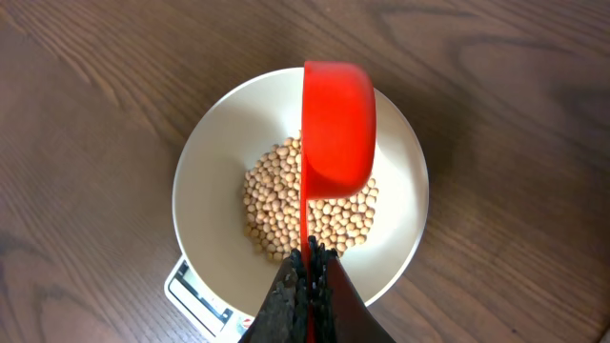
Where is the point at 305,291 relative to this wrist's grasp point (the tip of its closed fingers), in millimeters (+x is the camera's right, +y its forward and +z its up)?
(1, -16, 4)

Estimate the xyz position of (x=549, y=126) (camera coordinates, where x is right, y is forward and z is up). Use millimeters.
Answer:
(217, 268, 38)

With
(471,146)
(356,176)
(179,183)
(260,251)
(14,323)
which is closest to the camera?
(356,176)

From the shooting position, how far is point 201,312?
0.28 m

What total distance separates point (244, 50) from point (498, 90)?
26.5 centimetres

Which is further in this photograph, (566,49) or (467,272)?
(566,49)

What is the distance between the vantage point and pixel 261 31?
0.36 meters

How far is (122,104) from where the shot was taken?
37.4 cm

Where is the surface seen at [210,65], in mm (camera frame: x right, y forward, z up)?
(-107, 360, 122)

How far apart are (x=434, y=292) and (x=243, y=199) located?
6.99 inches

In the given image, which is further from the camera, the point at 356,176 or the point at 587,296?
the point at 587,296

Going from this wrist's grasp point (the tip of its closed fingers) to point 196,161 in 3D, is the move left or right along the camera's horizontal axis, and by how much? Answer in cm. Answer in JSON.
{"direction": "left", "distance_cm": 7.7}

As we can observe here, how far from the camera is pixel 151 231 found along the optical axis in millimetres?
326

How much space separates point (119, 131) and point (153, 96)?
0.191 ft

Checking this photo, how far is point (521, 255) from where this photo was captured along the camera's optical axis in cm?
25.0

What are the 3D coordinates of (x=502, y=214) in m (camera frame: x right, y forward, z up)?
(0.170, 0.260, -0.038)

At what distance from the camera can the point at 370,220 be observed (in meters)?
0.24

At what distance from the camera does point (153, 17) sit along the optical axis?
397 mm

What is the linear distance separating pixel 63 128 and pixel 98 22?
0.503ft

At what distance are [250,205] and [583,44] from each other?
332 millimetres

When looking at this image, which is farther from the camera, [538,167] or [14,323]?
[14,323]

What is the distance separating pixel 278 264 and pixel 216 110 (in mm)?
127

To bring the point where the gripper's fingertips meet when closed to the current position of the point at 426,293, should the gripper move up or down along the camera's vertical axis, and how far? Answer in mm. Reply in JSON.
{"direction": "down", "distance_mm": 69}

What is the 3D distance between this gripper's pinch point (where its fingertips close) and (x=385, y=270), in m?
0.11

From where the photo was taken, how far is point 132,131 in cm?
36.1

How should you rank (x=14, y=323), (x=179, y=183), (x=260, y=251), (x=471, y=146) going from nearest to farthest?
(x=179, y=183) < (x=260, y=251) < (x=471, y=146) < (x=14, y=323)

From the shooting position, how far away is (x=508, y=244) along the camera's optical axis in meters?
0.25
